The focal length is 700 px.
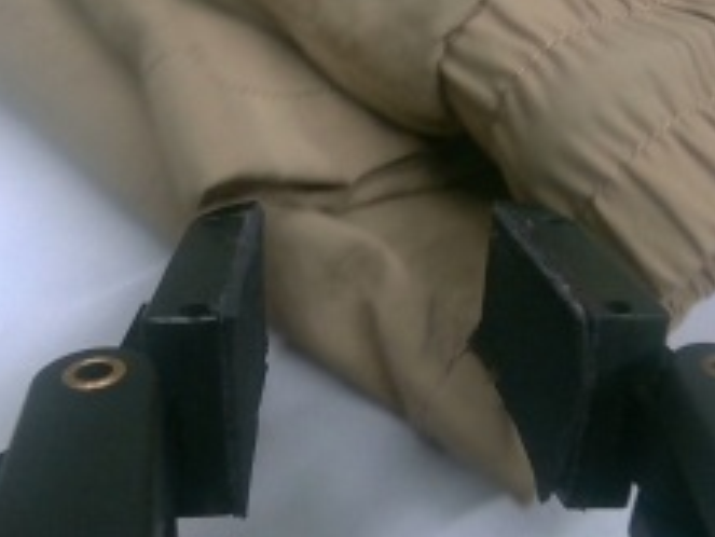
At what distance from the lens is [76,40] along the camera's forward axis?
0.13 metres

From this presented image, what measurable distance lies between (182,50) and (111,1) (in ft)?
0.05

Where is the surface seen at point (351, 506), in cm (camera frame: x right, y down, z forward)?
(-0.1, 3.9, 11.4)

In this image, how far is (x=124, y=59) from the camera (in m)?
0.12

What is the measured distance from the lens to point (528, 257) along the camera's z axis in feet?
0.30

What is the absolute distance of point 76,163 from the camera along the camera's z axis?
126 millimetres

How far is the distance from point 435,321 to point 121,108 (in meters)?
0.07

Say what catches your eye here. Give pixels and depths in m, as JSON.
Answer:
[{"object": "tan cloth", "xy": [363, 260], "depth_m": 0.113}]

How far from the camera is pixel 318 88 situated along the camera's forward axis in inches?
5.05

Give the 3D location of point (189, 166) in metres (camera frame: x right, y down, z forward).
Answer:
(-0.026, -0.016, 0.110)

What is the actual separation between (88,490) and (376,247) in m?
0.07

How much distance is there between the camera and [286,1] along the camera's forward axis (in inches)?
4.76

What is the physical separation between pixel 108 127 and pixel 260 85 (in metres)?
0.03

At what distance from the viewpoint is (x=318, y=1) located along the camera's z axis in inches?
4.67

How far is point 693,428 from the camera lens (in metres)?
0.07

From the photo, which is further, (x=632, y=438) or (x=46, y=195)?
(x=46, y=195)
